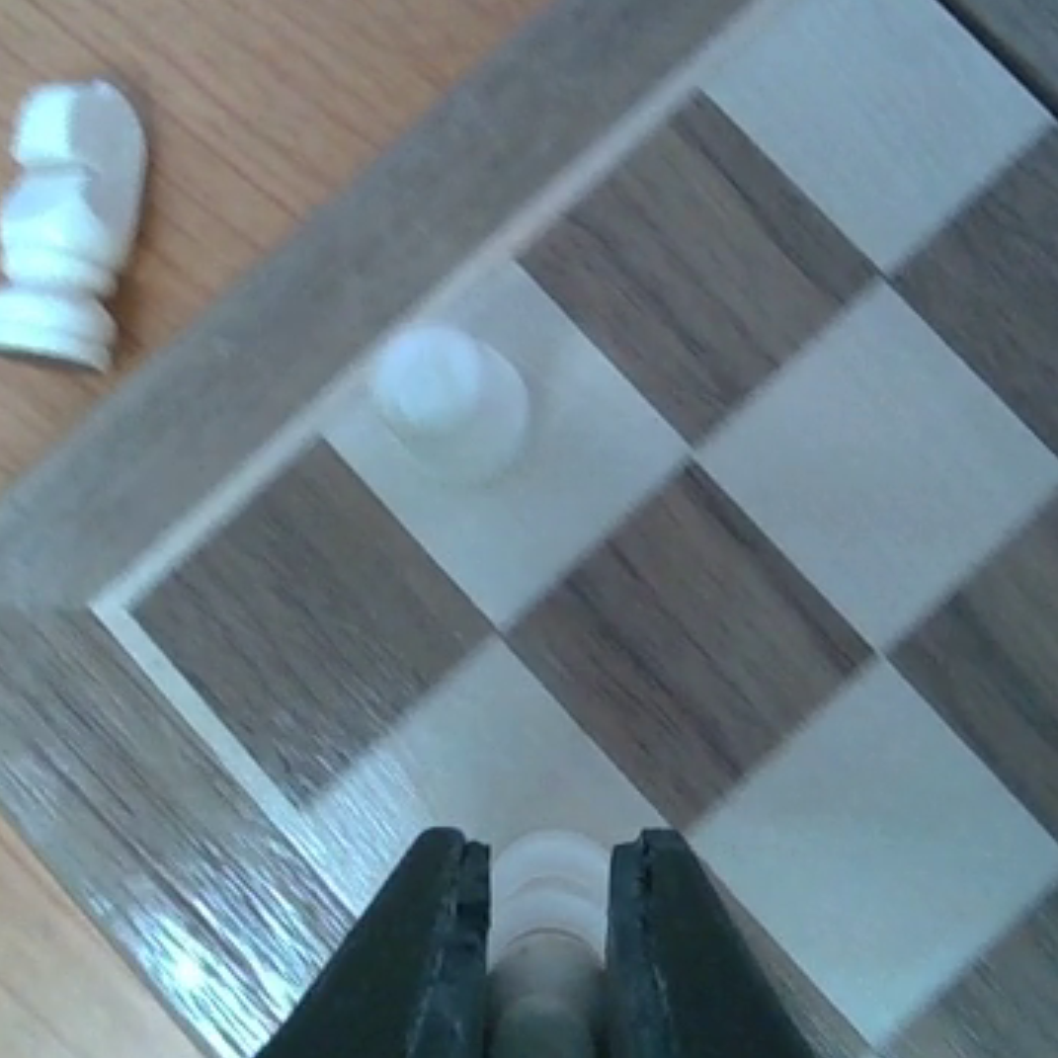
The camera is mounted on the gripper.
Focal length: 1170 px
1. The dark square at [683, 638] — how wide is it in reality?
Close to 2.9 cm.
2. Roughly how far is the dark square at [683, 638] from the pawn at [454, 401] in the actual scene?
Best guess: 4.1 cm.
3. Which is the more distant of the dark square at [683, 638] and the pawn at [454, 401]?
It's the dark square.
